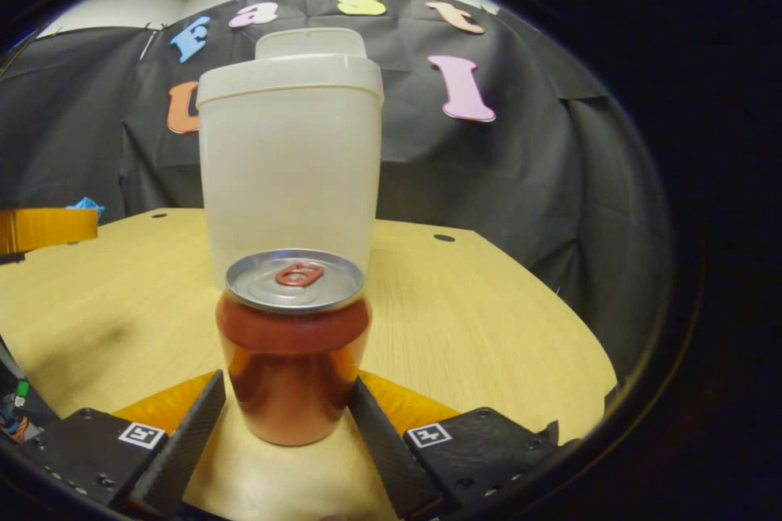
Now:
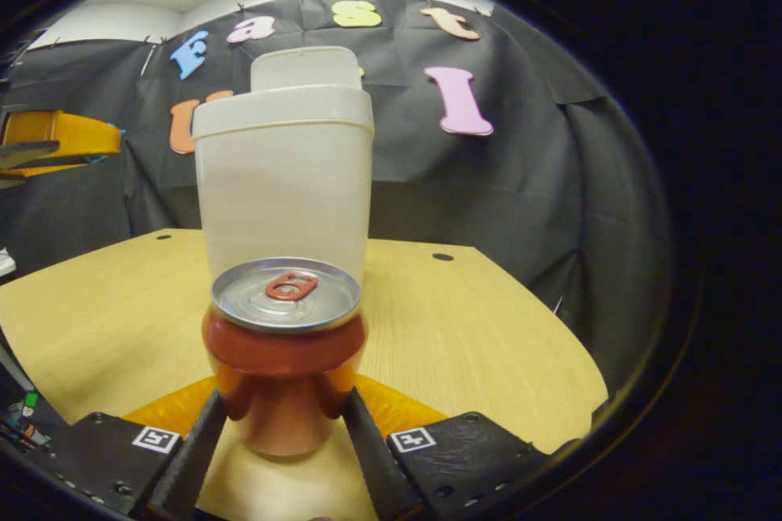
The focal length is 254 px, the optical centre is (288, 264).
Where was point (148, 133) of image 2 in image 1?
[145, 114]
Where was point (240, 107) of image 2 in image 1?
[247, 71]
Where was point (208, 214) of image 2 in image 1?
[210, 182]
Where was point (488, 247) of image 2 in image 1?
[489, 232]
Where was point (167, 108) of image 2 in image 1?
[165, 89]
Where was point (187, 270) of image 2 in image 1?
[182, 247]
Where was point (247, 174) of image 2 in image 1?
[252, 138]
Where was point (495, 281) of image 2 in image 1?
[497, 263]
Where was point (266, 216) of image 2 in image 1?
[271, 181]
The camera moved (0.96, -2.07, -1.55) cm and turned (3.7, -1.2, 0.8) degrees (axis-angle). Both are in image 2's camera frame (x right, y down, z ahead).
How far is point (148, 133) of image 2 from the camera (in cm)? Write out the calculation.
Same point in image 1: (145, 114)
Lens distortion: too large to triangulate
Depth by eye ≈ 93.7 cm
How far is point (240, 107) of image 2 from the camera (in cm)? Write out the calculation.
Same point in image 1: (247, 71)
Lens distortion: too large to triangulate
Depth by eye ≈ 22.0 cm
